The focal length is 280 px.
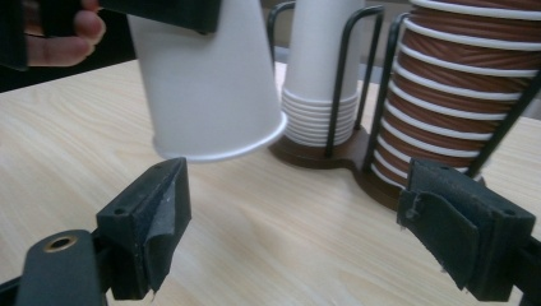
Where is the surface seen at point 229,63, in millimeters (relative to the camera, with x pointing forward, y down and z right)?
(115, -37, -17)

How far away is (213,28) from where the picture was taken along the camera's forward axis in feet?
0.34

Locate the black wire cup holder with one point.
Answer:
[345,70]

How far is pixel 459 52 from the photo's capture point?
0.500ft

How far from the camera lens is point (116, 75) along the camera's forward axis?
46.9 cm

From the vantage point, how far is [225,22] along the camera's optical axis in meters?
0.11

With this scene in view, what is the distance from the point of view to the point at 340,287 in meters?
0.17

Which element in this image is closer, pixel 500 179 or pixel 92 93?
pixel 500 179

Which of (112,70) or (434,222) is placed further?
(112,70)

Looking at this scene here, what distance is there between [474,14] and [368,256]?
152 millimetres

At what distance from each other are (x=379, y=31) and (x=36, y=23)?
0.24 m

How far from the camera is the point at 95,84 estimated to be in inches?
17.06

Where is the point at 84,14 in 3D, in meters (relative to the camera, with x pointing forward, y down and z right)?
(0.125, -0.063, -0.084)

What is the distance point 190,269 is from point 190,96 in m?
0.12

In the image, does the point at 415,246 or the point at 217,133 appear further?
the point at 415,246

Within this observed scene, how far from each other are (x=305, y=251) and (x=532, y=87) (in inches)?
6.27

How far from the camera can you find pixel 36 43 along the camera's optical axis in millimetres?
122

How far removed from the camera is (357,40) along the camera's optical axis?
0.747ft
